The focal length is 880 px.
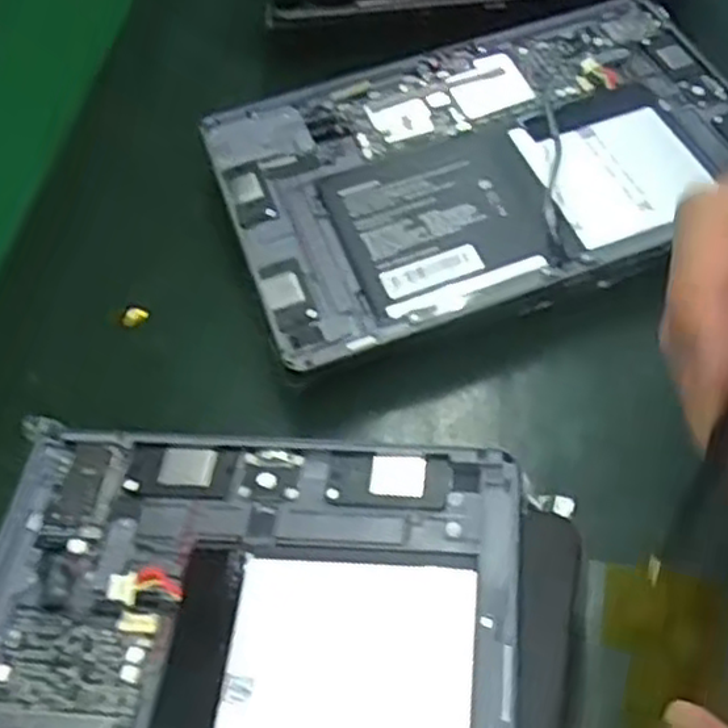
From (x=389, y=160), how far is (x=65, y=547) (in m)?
0.23

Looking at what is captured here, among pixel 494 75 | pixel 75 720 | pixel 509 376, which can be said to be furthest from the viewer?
pixel 494 75

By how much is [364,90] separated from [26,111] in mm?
367

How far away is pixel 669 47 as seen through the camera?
1.484ft

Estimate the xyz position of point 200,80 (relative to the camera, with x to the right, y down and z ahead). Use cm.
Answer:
(-9.4, -16.3, 50.8)

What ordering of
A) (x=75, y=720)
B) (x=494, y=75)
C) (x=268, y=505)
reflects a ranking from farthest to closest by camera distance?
(x=494, y=75), (x=268, y=505), (x=75, y=720)

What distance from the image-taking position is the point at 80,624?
0.930 ft

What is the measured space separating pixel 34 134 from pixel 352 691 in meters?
0.59

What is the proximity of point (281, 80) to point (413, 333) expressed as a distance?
0.22 metres

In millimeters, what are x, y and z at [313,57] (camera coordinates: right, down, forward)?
(-30, -182, 518)

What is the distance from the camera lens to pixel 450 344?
372mm

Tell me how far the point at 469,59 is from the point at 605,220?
0.557ft

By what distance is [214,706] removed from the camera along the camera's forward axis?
0.26 metres

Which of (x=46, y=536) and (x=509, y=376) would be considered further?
(x=509, y=376)

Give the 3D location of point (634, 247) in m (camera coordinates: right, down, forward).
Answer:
(0.117, -0.050, 0.373)

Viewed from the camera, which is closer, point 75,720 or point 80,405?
point 75,720

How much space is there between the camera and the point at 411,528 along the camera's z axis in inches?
11.25

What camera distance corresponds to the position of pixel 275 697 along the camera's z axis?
262mm

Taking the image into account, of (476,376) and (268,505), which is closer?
(268,505)

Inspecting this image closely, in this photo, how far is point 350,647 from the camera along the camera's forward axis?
26.8cm

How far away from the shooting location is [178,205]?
0.45 metres

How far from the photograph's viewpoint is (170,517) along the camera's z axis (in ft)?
0.99

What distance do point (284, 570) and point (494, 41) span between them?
12.41 inches
